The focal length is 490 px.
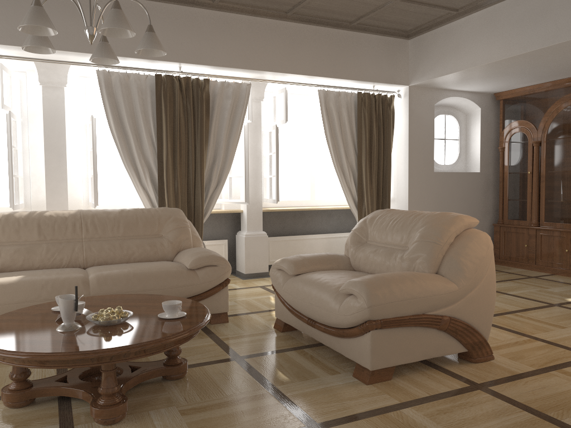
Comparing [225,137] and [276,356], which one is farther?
[225,137]

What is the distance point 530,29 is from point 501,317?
2635 millimetres

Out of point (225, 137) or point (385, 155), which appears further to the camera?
point (385, 155)

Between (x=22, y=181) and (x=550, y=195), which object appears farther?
(x=550, y=195)

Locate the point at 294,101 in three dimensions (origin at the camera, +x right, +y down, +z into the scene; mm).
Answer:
(115, -1490, 6559)

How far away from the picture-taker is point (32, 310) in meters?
2.78

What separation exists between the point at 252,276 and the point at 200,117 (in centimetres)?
195

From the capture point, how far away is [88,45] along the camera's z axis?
449 centimetres

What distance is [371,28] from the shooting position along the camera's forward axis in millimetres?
5680

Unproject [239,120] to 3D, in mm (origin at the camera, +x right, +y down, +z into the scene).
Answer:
(-495, -1004, 5317)

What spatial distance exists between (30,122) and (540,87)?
19.1 feet

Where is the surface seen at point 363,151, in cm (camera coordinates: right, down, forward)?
(93, -75, 593)

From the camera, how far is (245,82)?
567cm

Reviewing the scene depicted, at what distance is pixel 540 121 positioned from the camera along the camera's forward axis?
19.9ft

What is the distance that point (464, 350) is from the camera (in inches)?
116

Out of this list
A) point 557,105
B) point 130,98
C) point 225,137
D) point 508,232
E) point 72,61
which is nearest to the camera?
point 72,61

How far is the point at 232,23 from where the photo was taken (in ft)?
16.6

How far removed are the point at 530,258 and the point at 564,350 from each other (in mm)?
3276

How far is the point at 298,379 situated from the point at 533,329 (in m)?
2.00

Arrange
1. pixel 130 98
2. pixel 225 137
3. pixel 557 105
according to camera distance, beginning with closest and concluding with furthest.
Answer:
pixel 130 98, pixel 225 137, pixel 557 105

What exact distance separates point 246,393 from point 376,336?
29.5 inches

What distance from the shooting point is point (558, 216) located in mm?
5899

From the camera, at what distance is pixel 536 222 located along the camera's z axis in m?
6.14
